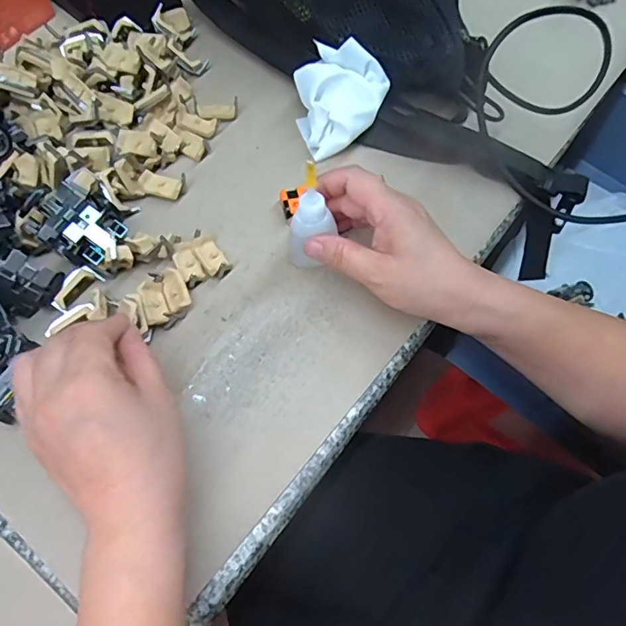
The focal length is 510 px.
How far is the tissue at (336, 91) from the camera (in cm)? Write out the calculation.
Endpoints: (315, 40), (316, 162)
Actual size ≈ 9.8 cm
Size in pixels = √((316 - 315)² + (162 - 40)²) = 122 px
Distance from the camera = focal length · actual size / size in pixels = 510 · 9.8 / 122 = 41.0 cm
